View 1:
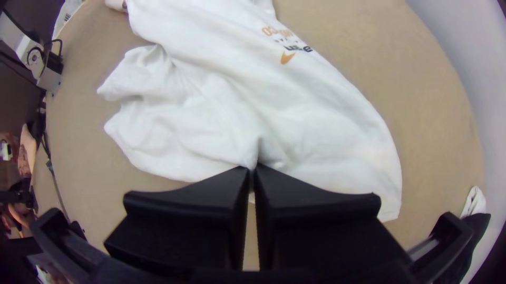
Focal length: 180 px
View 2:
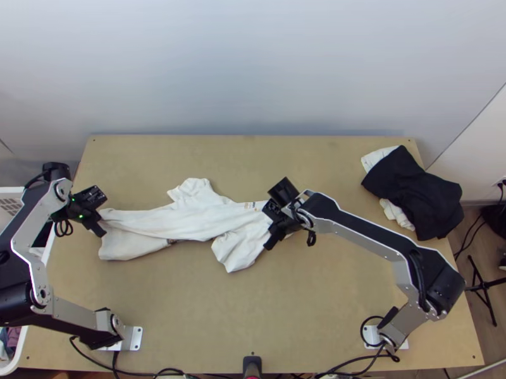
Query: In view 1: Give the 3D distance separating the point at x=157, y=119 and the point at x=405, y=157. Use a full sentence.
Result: Between the point at x=157, y=119 and the point at x=405, y=157, the distance is 26.0 centimeters.
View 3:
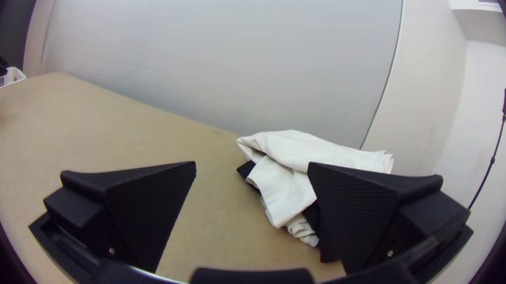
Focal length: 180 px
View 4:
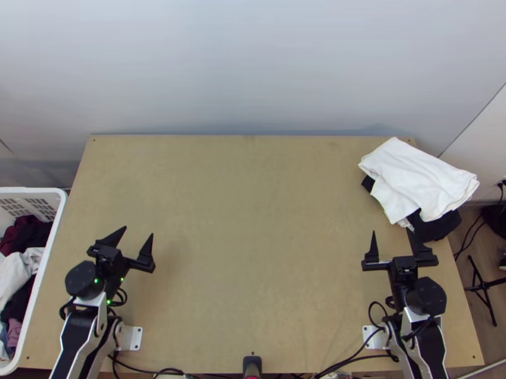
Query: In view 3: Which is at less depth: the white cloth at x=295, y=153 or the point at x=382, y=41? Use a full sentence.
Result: Of the white cloth at x=295, y=153 and the point at x=382, y=41, the one in front from the camera's view is the white cloth at x=295, y=153.
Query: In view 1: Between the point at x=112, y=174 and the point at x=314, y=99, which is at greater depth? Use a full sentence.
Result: Of the point at x=112, y=174 and the point at x=314, y=99, the more distant from the viewpoint is the point at x=112, y=174.
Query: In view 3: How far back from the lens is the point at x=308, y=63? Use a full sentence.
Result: The point at x=308, y=63 is at a depth of 58.7 centimeters.
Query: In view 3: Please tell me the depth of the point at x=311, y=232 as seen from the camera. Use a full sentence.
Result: The depth of the point at x=311, y=232 is 21.5 centimeters.
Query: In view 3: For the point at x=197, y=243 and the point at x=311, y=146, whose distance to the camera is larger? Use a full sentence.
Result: When the point at x=197, y=243 and the point at x=311, y=146 are compared by camera distance, the farther is the point at x=311, y=146.
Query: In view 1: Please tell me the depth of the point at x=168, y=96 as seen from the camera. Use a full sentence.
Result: In camera coordinates, the point at x=168, y=96 has a depth of 13.9 centimeters.
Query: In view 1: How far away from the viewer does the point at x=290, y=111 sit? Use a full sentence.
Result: The estimated depth of the point at x=290, y=111 from the camera is 13.8 centimeters.
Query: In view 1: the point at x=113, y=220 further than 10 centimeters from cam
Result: yes
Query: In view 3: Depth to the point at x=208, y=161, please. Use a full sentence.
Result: The camera sees the point at x=208, y=161 at a depth of 37.1 centimeters.
